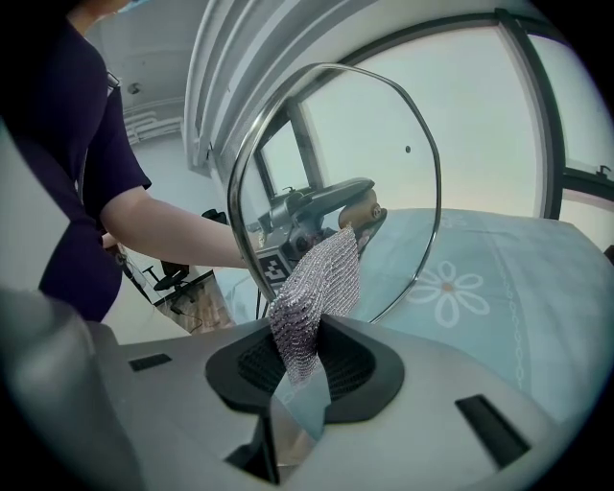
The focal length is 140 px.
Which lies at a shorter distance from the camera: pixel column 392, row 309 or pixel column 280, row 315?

pixel column 280, row 315

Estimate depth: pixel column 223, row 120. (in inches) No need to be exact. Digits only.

48

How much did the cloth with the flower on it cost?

I can't tell the price of the cloth from the photo.

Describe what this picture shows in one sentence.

A fisheye view shows a black gripper holding a shiny silvery piece of material against a clear round lid, with a person in dark purple on the left and a light blue flowered cloth on the right.

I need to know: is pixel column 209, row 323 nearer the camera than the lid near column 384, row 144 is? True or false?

false

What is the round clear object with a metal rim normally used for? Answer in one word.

Covering

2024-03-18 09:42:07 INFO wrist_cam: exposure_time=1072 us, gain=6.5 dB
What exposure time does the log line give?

The log line gives an exposure time of 1072 us.

